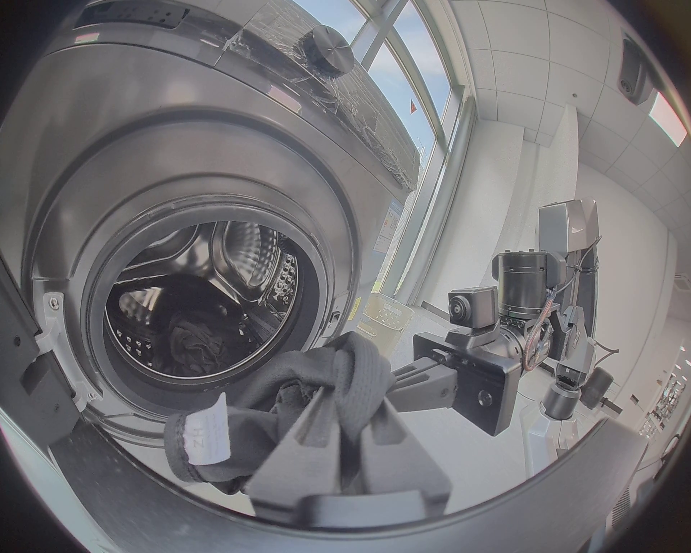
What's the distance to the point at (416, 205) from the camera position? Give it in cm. Around 183.2 centimeters.
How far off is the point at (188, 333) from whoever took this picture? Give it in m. Around 0.274 meters.
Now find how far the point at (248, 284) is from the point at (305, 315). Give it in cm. Around 29.3 centimeters.
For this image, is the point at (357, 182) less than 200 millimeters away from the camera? No.
